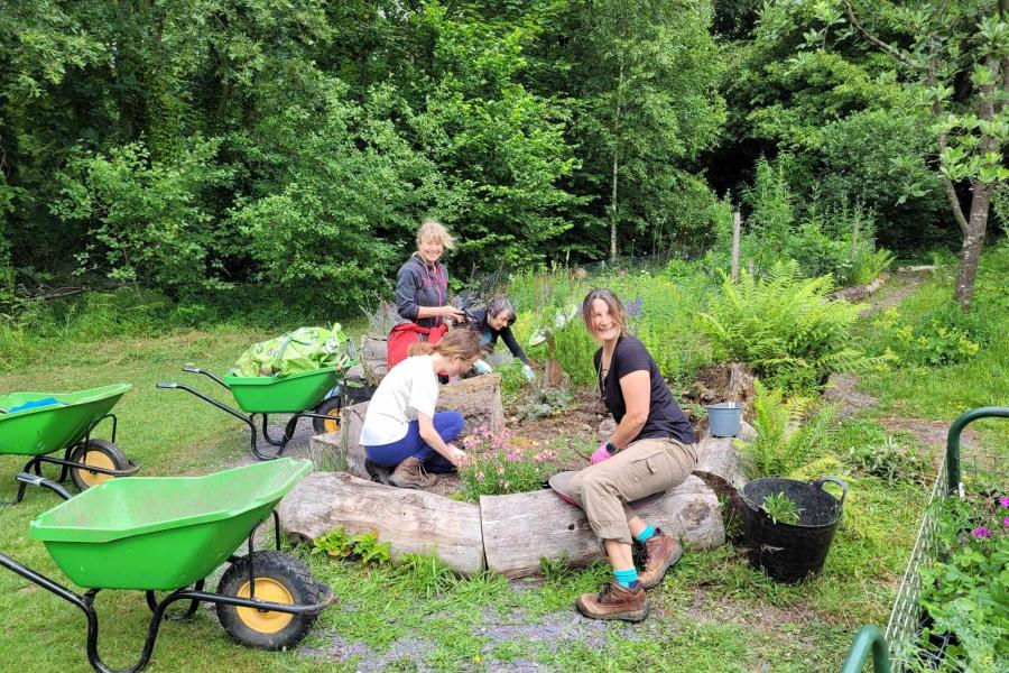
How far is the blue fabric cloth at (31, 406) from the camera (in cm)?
435.5
